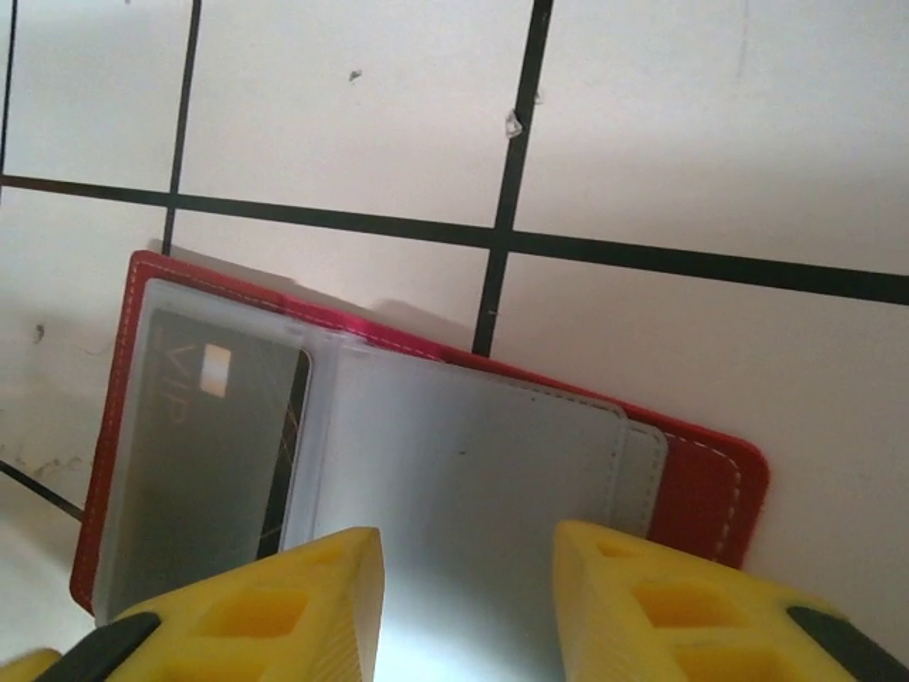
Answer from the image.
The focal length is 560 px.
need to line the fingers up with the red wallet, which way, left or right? With the gripper as reference, the red wallet sits to the right.
